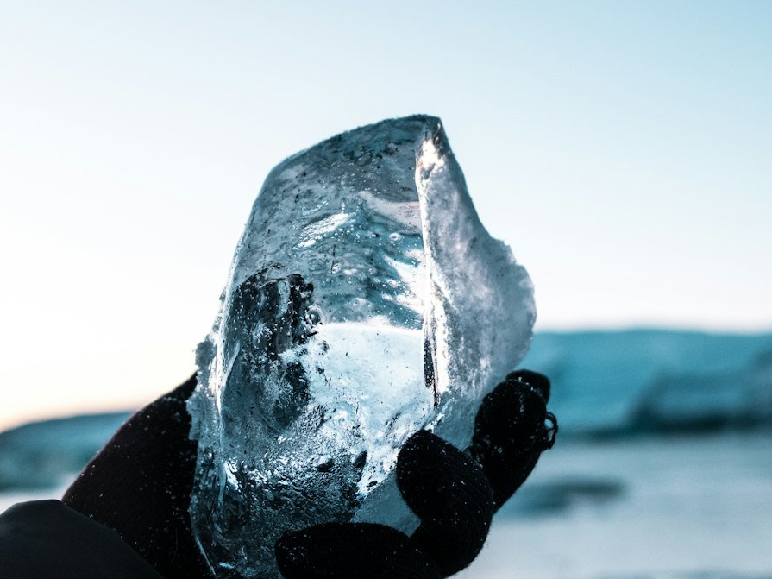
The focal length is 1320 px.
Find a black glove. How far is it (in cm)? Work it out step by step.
Pixel: (323, 556)
Edge pixels: (64, 502), (521, 482)
Size in the image = √((521 - 64)² + (502 - 482)²) = 457 px
Actual size ≈ 13.2 cm
Distance from the camera = focal length × actual size / size in the image = 1320 × 13.2 / 457 = 38.1 cm
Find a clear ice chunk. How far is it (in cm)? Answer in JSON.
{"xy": [346, 345], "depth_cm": 40.1}
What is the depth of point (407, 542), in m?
0.37
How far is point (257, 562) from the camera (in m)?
0.39
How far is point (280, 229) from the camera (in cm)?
42.3
